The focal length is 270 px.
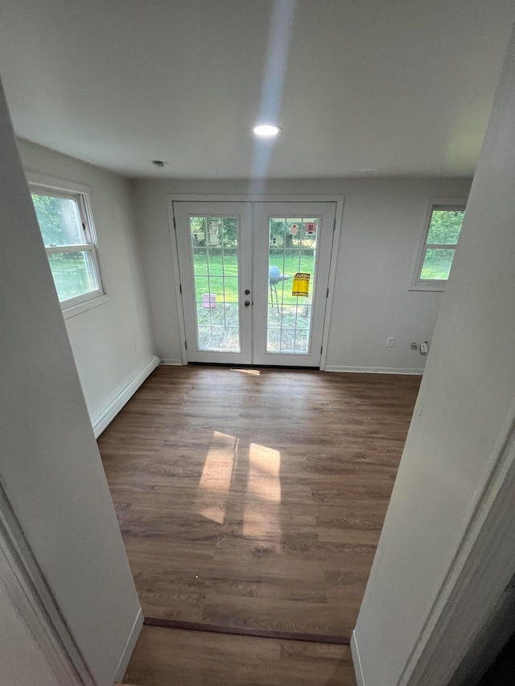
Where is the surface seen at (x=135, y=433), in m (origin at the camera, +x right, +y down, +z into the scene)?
(-1.07, 0.80, 2.41)

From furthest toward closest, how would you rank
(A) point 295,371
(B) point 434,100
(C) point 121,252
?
(A) point 295,371 > (C) point 121,252 > (B) point 434,100

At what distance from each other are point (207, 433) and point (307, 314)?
5.81 ft

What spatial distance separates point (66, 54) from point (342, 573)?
7.91ft

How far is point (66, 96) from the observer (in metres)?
1.08

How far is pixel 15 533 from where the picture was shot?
1.87 feet

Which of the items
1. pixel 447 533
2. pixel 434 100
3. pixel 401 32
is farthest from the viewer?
pixel 434 100

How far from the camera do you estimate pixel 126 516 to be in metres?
1.72

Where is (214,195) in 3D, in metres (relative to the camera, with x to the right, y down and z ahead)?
(-0.45, -1.54, 2.87)

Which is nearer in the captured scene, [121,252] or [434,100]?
[434,100]

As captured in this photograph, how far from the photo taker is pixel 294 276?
3.09 m

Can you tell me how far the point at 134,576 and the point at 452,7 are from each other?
95.3 inches

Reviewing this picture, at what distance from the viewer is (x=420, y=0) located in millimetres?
617

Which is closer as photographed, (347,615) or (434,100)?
(434,100)

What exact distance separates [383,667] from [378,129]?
2.16 metres

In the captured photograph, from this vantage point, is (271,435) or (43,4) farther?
(271,435)

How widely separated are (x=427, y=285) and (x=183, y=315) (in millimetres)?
2849

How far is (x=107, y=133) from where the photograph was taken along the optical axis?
149 cm

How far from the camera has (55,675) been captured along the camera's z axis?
2.51 feet

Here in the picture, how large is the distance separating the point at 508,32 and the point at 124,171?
2.69 metres

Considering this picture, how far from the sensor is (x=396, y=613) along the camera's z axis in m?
0.81

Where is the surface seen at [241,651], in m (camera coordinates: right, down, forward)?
(-0.07, 1.32, 1.17)

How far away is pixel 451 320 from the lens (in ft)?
1.93
